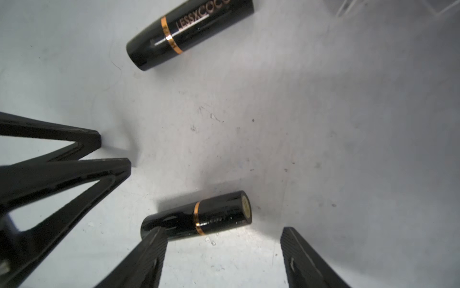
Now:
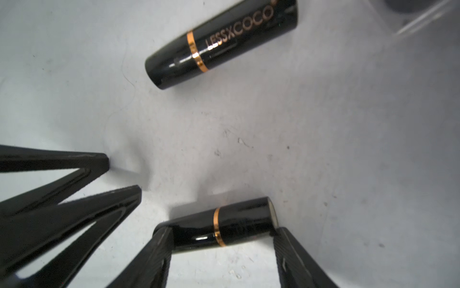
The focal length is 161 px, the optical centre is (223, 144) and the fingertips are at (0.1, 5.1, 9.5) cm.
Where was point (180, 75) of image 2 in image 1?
[157, 56]
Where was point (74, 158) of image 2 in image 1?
[68, 130]
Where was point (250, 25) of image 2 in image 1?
[212, 9]
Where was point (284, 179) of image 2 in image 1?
[251, 149]
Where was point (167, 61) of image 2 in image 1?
[145, 43]
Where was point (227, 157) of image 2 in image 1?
[201, 132]
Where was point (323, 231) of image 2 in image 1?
[284, 195]
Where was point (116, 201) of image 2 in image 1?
[106, 168]
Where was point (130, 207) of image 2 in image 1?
[119, 178]
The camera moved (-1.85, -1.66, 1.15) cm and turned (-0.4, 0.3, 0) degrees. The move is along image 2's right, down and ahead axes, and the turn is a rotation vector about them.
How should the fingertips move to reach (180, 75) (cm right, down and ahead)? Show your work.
Same point in image 1: (157, 56)
Lens distortion: small
Corrected for the turn = (157, 56) rotated by (0.4, -0.3, 0) degrees = (156, 54)
Parallax in x = 156 - 180 = -24 px
Pixels from centre = 156 - 223 = -67 px
Depth = (focal length × move right - pixels from centre × move ahead) / parallax = (161 × (-1.85) - (-67) × 1.15) / (-24) = (-297.85 - (-77.05)) / (-24) = -220.8 / (-24) = 9.2 cm
Right of the camera ≈ -2.4 cm
Down from the camera ≈ -3.6 cm
Offset = (right, down, depth) - fingertips = (-2.4, -3.6, 9.2) - (0.1, 5.1, 9.5) = (-2.5, -8.7, -0.3) cm
Between the fingers? no
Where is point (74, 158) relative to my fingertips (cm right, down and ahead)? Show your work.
Same point in image 1: (68, 130)
Lens distortion: small, but non-square pixels can throw off triangulation
Depth ≈ 10.7 cm
Right of the camera = (x - centre x) × depth / focal length = (74 - 223) × 10.7 / 161 = -9.9 cm
Down from the camera = (y - centre y) × depth / focal length = (158 - 144) × 10.7 / 161 = 0.9 cm
Offset = (right, down, depth) - fingertips = (-9.9, 0.9, 10.7) - (0.1, 5.1, 9.5) = (-10.0, -4.2, 1.2) cm
Between the fingers? no
